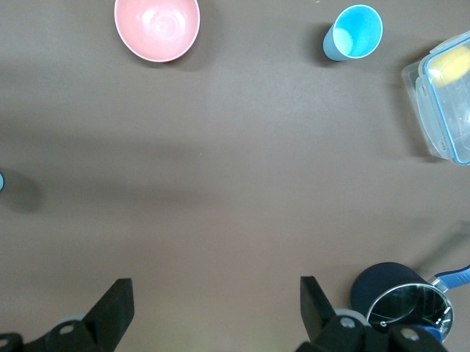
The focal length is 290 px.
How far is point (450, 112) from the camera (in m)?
0.471
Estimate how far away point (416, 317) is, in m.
0.586
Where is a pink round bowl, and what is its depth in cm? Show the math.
Pixel: (158, 29)
Edge pixels: (117, 31), (197, 31)
Apparent size = 197 − 117 = 80 px
Physical size ≈ 12.9 cm
Distance from the camera = focal length × physical size ÷ apparent size = 290 × 12.9 ÷ 80 = 46.8 cm
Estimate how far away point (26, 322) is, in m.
0.622
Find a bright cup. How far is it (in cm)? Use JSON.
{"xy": [353, 37], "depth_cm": 49.2}
